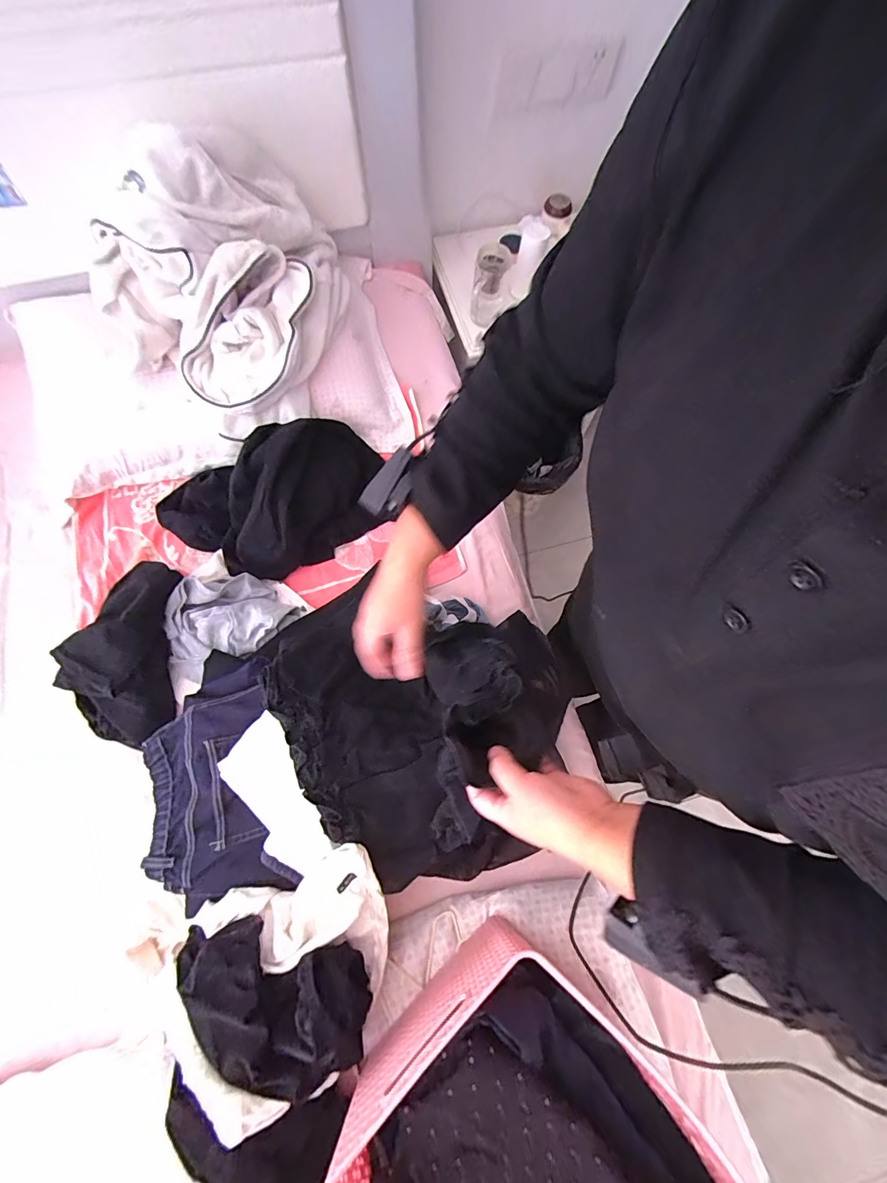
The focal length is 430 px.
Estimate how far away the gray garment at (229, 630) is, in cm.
77.9
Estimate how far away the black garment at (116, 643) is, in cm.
74.6
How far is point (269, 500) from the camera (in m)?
0.75
